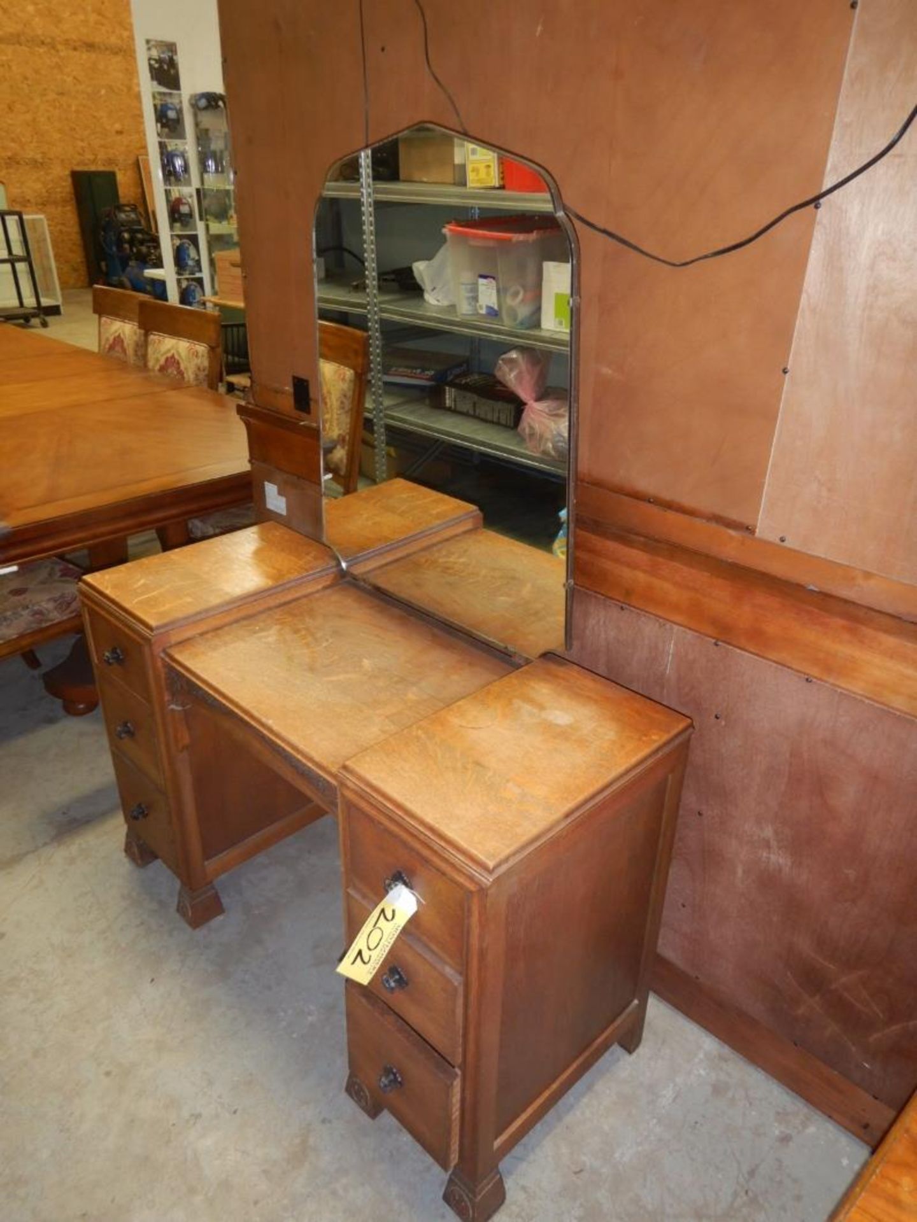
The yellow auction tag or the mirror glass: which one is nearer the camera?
the yellow auction tag

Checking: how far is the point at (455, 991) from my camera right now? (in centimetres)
136 centimetres

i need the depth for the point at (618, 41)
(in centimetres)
129 centimetres

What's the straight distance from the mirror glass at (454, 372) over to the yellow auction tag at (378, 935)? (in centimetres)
86 centimetres

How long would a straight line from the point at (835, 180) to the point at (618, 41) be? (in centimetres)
32 centimetres

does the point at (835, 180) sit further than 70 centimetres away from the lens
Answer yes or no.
yes

